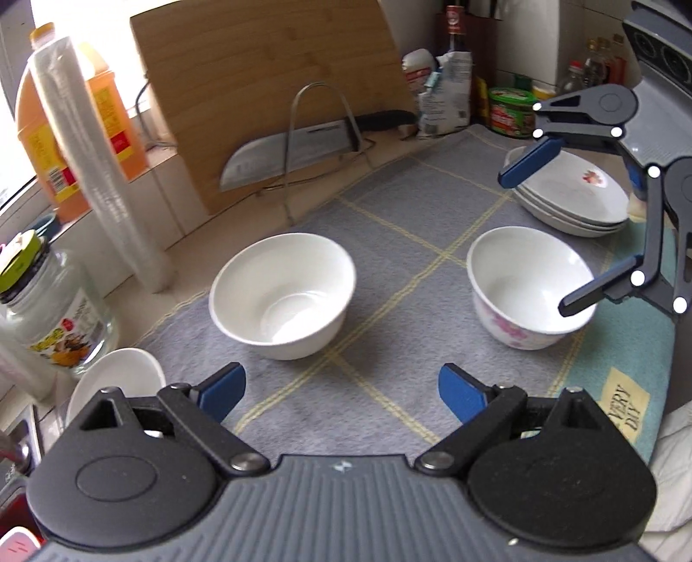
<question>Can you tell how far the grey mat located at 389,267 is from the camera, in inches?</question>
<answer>Roughly 12.1 inches from the viewpoint.</answer>
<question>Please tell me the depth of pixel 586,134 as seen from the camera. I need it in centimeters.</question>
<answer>Maybe 14.2 centimeters.</answer>
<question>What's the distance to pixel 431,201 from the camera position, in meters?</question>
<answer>The depth is 0.373 meters.</answer>
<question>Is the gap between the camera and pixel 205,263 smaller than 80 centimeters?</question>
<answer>Yep.</answer>
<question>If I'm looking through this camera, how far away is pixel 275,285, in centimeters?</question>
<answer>28.3 centimeters or so.</answer>
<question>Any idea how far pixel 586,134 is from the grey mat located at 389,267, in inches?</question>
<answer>It's about 8.4 inches.</answer>
